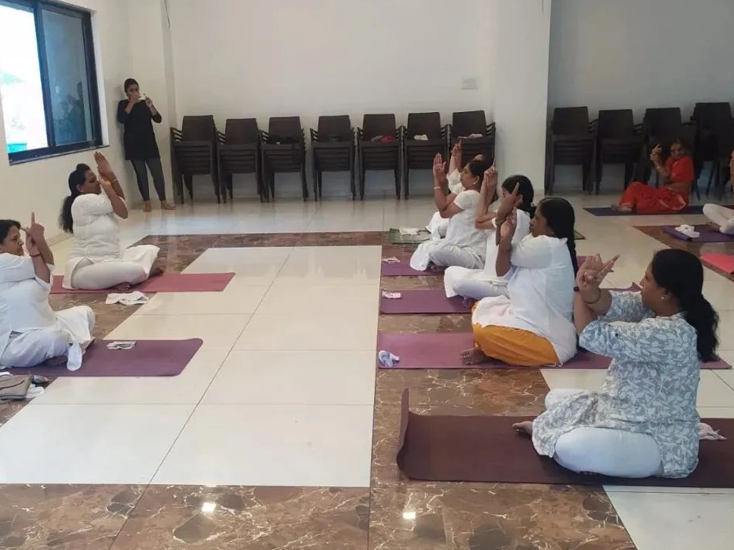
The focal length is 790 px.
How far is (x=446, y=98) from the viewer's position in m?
9.65

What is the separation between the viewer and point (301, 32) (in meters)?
9.51

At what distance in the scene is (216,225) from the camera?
7.89 m

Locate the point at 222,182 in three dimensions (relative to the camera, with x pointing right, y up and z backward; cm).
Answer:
(-177, 112, -949)

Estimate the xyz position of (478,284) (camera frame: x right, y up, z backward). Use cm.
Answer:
(65, -5, -469)

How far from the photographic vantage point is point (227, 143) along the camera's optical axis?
9267 mm

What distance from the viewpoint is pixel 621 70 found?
31.1 ft

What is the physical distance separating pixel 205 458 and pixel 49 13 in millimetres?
6083

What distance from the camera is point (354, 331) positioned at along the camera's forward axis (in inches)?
169

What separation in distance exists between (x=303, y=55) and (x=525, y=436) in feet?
24.6

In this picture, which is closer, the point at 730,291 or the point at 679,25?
the point at 730,291

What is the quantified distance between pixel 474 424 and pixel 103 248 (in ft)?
10.7

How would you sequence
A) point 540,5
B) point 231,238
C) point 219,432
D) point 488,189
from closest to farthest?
1. point 219,432
2. point 488,189
3. point 231,238
4. point 540,5

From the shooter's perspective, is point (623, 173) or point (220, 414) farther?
point (623, 173)

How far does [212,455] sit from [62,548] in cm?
68

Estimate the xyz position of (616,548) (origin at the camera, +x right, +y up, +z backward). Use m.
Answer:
(0.71, -0.78, -2.29)

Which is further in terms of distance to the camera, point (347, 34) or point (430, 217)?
point (347, 34)

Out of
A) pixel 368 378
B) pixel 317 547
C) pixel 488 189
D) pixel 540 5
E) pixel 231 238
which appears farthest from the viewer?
pixel 540 5

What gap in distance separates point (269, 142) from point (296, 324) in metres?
5.31

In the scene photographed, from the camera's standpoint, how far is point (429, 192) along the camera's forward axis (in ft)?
31.9

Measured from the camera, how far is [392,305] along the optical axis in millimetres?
4769

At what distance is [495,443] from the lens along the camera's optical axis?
9.55 ft

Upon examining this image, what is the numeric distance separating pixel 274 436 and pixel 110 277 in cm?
270
